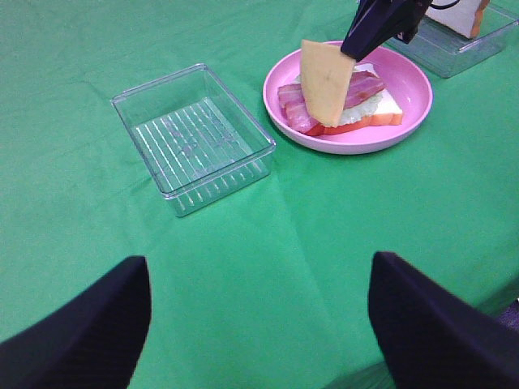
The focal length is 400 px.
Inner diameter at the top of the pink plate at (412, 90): 20.1 cm
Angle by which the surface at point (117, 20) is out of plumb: 90°
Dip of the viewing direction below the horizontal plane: 52°
